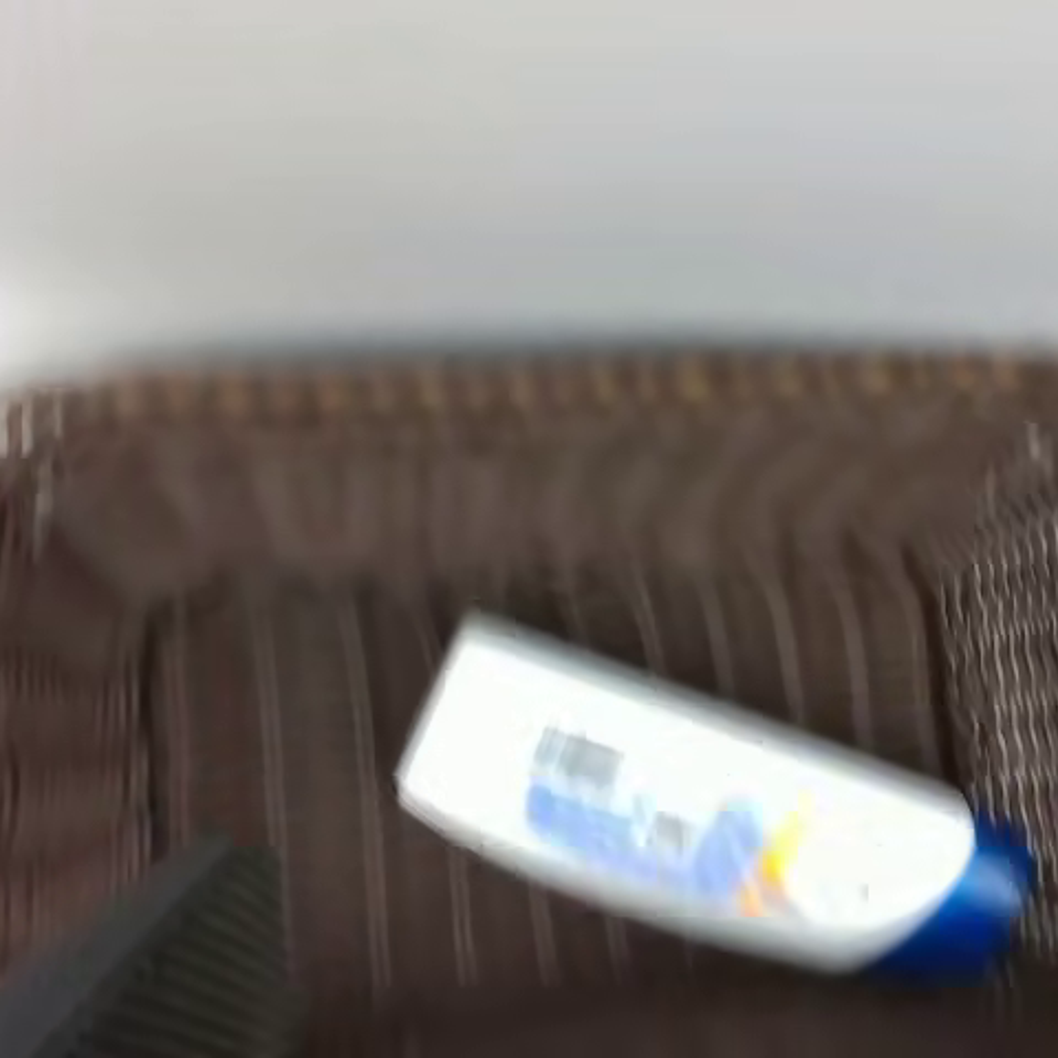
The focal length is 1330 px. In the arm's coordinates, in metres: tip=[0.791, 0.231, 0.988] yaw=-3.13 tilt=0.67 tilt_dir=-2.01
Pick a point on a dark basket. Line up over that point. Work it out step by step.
Dark basket: at (1054, 620)
Where the gripper would land: (364, 819)
Offset right in the picture ~ 0.195 m
Offset up in the picture ~ 0.056 m
Picture right, in the arm's axes = (cos(yaw), sin(yaw)) = (cos(-3.13), sin(-3.13)) = (-1.000, -0.012)
Picture up, in the arm's axes = (-sin(yaw), cos(yaw)) = (0.012, -1.000)
Move = offset right * picture right + offset up * picture up = 0.195 * (-1.000, -0.012) + 0.056 * (0.012, -1.000) = (-0.194, -0.058) m
Target = tip + move = (0.791, 0.231) + (-0.194, -0.058) = (0.597, 0.173) m
Length of the move = sqrt((-0.194)**2 + (-0.058)**2) = 0.202 m
Lined up already (within 0.02 m)? 0.202 >= 0.02, so no
